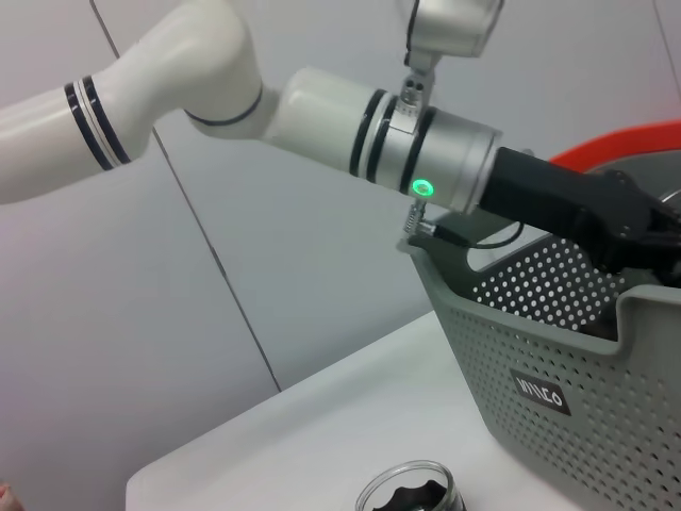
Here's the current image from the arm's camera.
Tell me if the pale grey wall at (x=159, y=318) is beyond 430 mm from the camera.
Yes
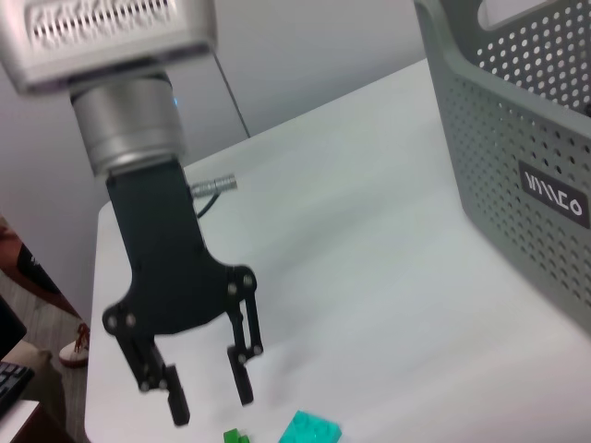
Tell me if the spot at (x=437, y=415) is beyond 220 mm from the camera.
Yes
